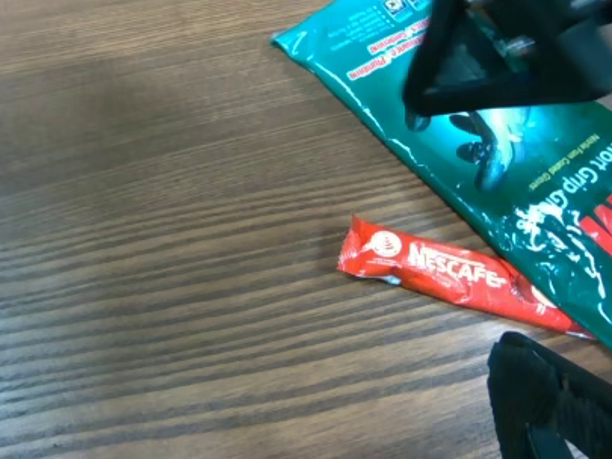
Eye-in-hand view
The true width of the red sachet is 0.028 metres.
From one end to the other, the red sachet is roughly 0.107 metres.
